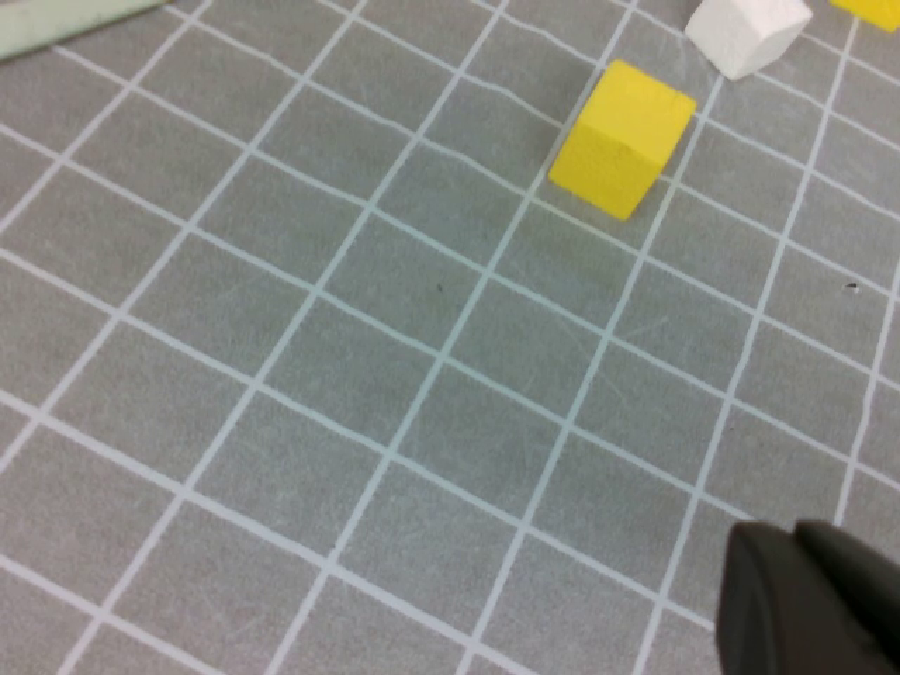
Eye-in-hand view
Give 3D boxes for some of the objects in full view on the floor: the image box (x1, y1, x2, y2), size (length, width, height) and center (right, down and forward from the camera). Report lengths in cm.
1. yellow block: [550, 60, 696, 219]; [3.7, 3.5, 3.5]; [6.3, -7.3, 32.7] cm

